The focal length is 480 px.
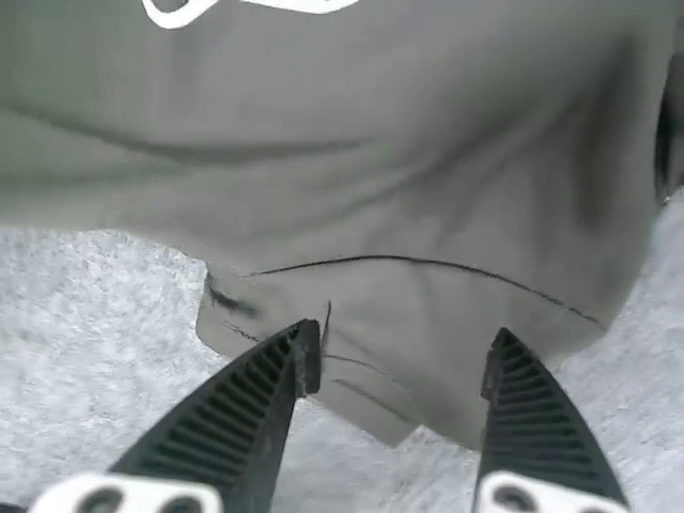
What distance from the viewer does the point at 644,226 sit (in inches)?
7.15

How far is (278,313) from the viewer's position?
0.21 metres

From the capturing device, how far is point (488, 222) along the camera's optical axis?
18.3 cm

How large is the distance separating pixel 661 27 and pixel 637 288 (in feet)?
0.32

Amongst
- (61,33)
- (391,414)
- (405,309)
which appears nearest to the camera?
(61,33)

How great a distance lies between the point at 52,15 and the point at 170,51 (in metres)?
0.04

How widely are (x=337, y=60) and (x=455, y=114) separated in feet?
0.14

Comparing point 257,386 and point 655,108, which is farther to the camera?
point 655,108

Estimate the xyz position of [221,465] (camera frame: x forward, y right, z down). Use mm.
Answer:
(83, -22, 36)

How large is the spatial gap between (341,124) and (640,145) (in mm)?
104

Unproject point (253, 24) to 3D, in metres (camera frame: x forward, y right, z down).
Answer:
(0.155, -0.031, -0.075)

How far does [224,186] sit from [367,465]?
6.28 inches

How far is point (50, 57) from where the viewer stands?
156 millimetres

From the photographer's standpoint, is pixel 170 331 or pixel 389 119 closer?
pixel 389 119

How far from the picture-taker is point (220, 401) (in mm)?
97

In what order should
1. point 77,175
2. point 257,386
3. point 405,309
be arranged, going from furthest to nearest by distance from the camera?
point 405,309 → point 77,175 → point 257,386

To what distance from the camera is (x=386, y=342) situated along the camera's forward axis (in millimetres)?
212

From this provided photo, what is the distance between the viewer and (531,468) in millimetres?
80

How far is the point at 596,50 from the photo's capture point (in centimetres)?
15.5

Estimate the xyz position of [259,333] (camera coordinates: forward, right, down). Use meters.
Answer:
(0.211, -0.041, 0.034)

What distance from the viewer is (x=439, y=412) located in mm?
229

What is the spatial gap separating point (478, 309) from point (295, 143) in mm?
101

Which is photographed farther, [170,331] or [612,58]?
[170,331]
